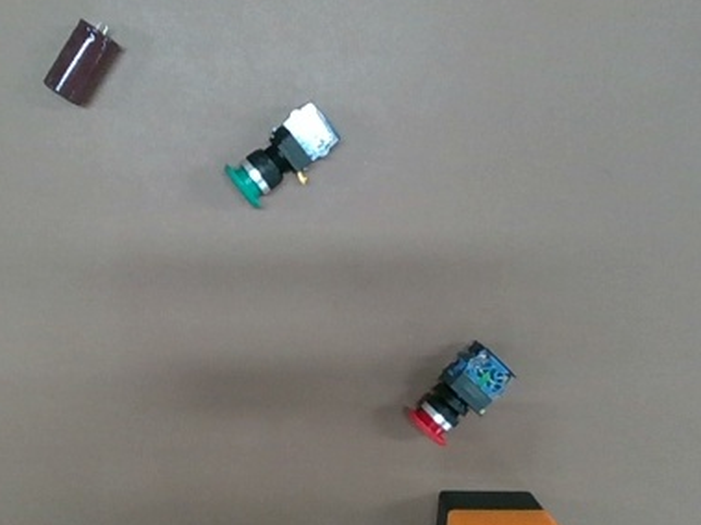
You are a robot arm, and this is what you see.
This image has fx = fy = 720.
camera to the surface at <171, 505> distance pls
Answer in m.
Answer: 0.554 meters
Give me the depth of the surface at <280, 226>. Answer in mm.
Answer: 528 millimeters
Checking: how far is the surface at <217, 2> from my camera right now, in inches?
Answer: 19.6 inches
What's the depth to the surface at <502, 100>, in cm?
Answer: 53.2 centimeters
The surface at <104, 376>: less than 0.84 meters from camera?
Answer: yes
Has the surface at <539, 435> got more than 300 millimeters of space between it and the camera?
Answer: yes
